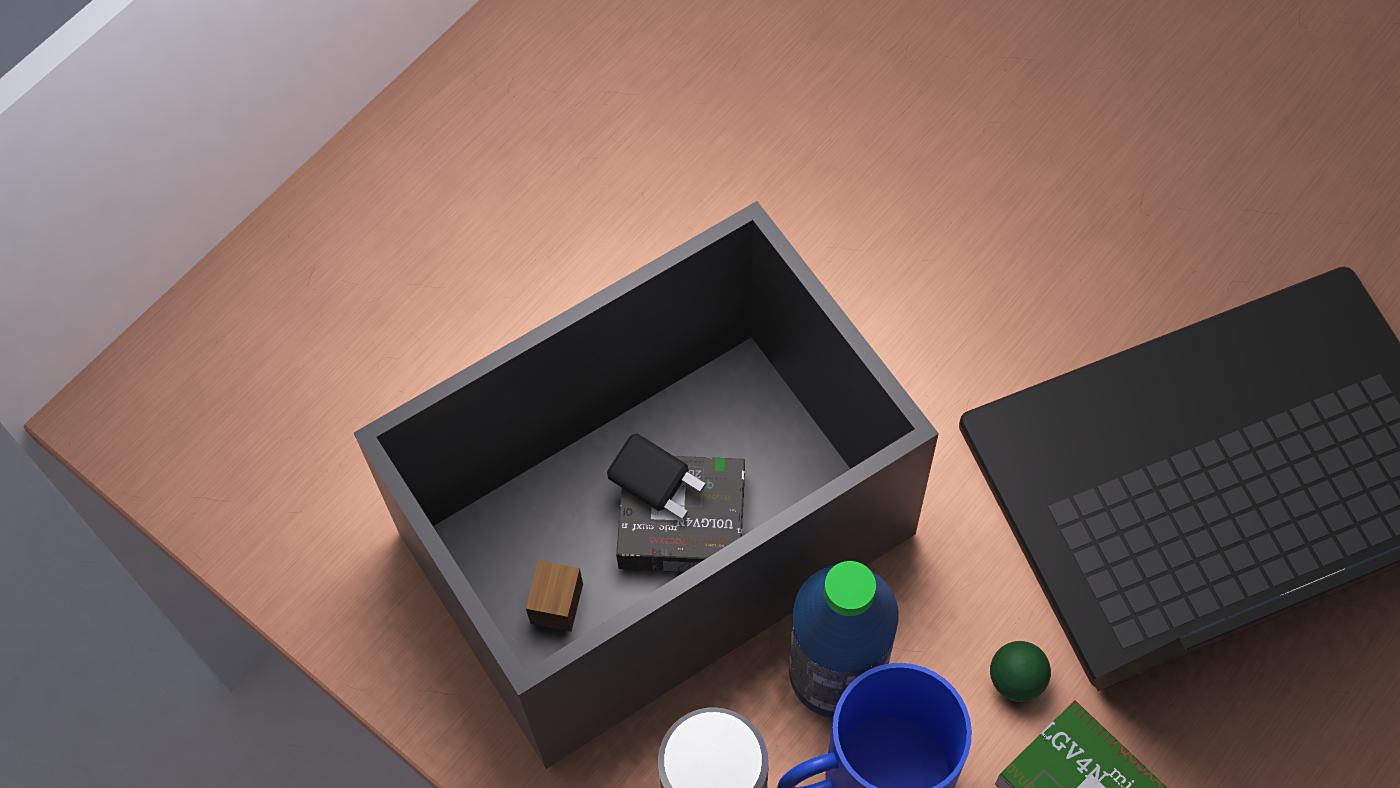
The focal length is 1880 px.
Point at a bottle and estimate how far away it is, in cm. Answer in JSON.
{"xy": [839, 632], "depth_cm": 112.9}
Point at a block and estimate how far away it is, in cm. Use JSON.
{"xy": [554, 595], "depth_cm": 125.5}
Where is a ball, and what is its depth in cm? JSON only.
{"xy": [1020, 671], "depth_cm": 122.2}
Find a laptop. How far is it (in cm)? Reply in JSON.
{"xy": [1205, 474], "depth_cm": 130.8}
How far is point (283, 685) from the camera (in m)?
1.94
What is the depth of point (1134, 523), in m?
1.29
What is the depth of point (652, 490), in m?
1.27
